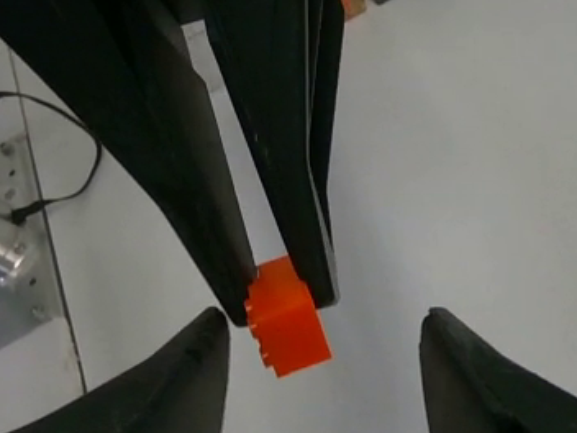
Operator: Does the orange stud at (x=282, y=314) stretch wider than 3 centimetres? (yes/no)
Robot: No.
